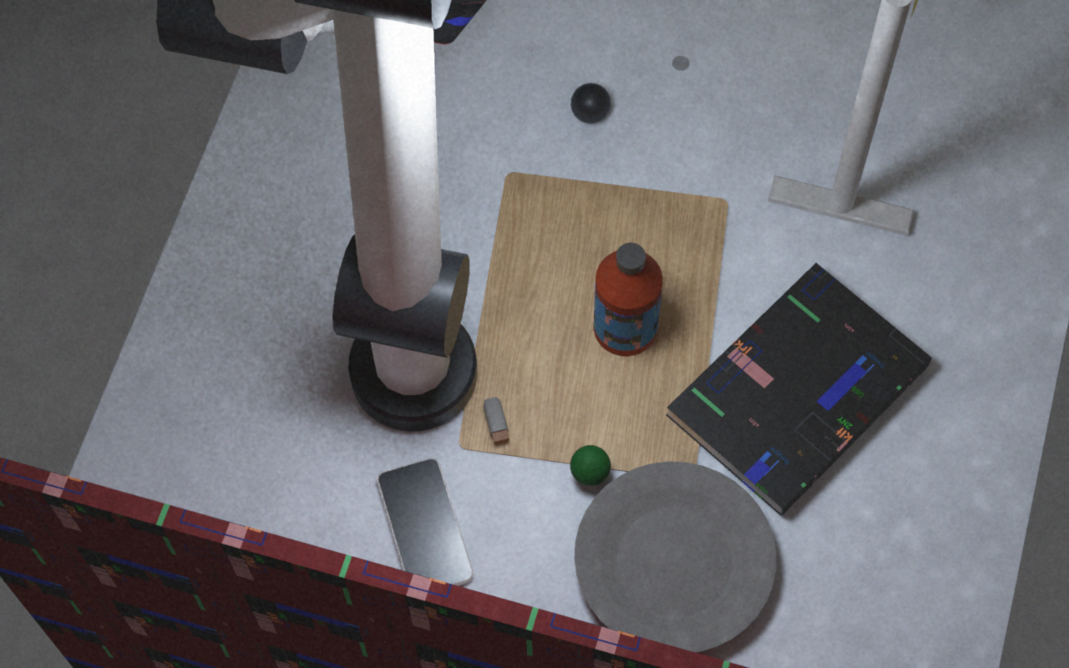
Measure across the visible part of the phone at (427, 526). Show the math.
Real size ~ 6.8 cm
Edges: (393, 537), (456, 517)
Apparent size = sqrt((456 - 393)**2 + (537 - 517)**2) = 66 px
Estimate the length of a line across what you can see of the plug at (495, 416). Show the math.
Real size ~ 5.0 cm
Edges: (490, 398), (502, 442)
Apparent size = sqrt((502 - 490)**2 + (442 - 398)**2) = 46 px
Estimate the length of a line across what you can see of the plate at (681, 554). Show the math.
Real size ~ 20.6 cm
Edges: (579, 525), (773, 580)
Apparent size = sqrt((773 - 579)**2 + (580 - 525)**2) = 202 px
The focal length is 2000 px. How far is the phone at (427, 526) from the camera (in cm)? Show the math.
Depth = focal length * real size / apparent size = 2000 * 6.8 / 66 = 206.1 cm
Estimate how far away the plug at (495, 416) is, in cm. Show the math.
Depth = focal length * real size / apparent size = 2000 * 5.0 / 46 = 217.4 cm
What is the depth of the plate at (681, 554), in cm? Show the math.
Depth = focal length * real size / apparent size = 2000 * 20.6 / 202 = 204.0 cm
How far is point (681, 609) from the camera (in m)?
2.044
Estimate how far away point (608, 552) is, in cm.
206.7
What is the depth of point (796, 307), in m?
2.165
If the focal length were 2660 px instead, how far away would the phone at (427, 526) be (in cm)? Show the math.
Depth = focal length * real size / apparent size = 2660 * 6.8 / 66 = 274.1 cm
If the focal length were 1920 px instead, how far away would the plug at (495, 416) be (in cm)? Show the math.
Depth = focal length * real size / apparent size = 1920 * 5.0 / 46 = 208.7 cm
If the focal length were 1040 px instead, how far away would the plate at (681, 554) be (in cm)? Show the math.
Depth = focal length * real size / apparent size = 1040 * 20.6 / 202 = 106.1 cm
